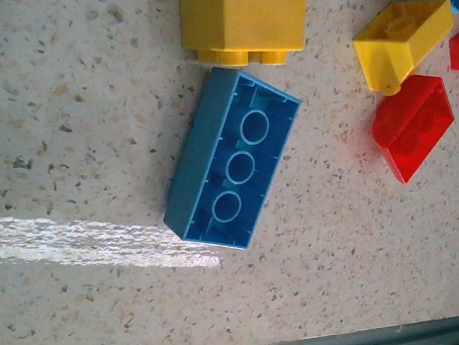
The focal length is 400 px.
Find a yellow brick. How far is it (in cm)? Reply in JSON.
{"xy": [243, 22], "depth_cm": 11.9}
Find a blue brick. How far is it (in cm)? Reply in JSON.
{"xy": [232, 159], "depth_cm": 15.4}
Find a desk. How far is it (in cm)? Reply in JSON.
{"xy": [64, 290], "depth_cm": 15.1}
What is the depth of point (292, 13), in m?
0.128
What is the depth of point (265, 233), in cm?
20.1
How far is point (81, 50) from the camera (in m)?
0.125
